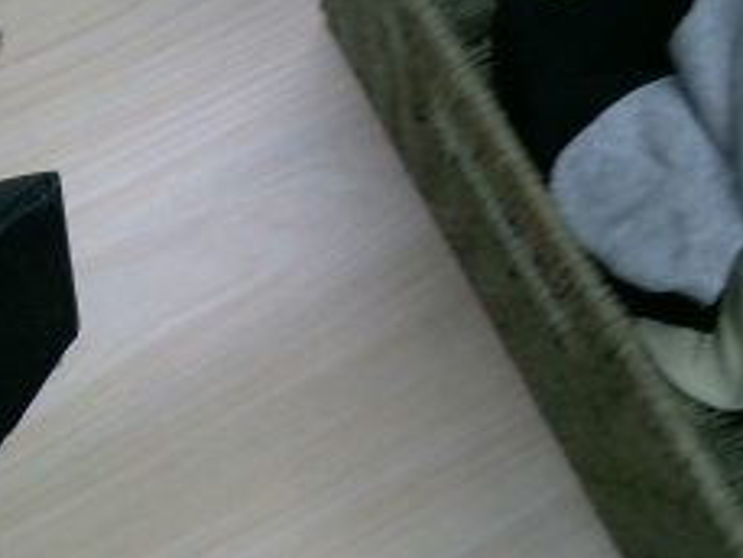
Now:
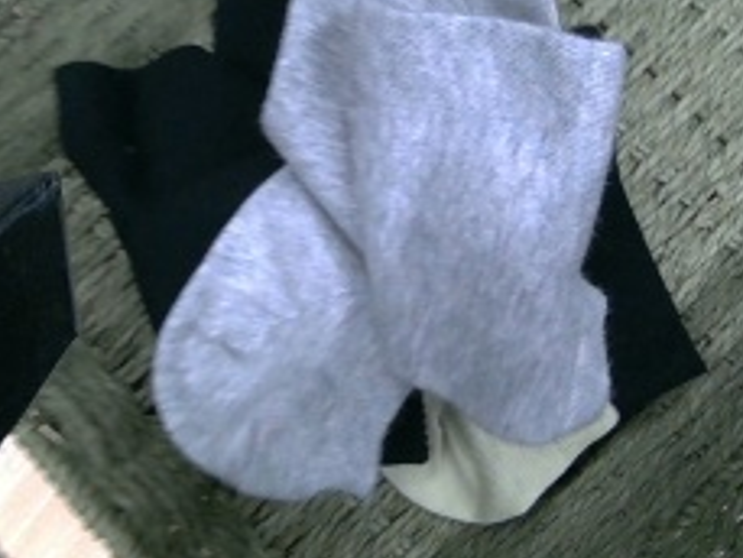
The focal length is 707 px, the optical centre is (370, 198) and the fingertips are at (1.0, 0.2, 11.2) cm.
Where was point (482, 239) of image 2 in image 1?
out of view
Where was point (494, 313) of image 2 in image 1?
out of view
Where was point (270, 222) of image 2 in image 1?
[649, 109]
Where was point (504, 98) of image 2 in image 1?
out of view
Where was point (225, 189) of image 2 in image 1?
[613, 83]
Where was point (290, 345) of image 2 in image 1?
[659, 187]
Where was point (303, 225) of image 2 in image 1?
[679, 113]
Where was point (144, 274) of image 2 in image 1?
[529, 126]
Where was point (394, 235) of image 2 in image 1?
out of view
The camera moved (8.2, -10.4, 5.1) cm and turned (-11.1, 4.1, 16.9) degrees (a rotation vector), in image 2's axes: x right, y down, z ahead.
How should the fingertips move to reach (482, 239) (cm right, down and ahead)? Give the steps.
Match in image 1: out of view, so can't triangulate
Depth by eye ≈ 14.2 cm
Right of the camera = (x - centre x) × depth / focal length = (482 - 370) × 14.2 / 707 = 2.2 cm
Down from the camera = (y - centre y) × depth / focal length = (239 - 198) × 14.2 / 707 = 0.8 cm
Offset = (right, down, depth) - fingertips = (2.2, 0.8, 14.2) - (1.0, 0.2, 11.2) = (1.2, 0.6, 3.0) cm
Would closing now pinch that exact spot? no
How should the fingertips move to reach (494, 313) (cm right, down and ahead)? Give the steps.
Match in image 1: out of view, so can't triangulate
Depth by eye ≈ 14.5 cm
Right of the camera = (x - centre x) × depth / focal length = (494 - 370) × 14.5 / 707 = 2.5 cm
Down from the camera = (y - centre y) × depth / focal length = (313 - 198) × 14.5 / 707 = 2.4 cm
Offset = (right, down, depth) - fingertips = (2.5, 2.4, 14.5) - (1.0, 0.2, 11.2) = (1.5, 2.2, 3.3) cm
Would closing now pinch that exact spot? no
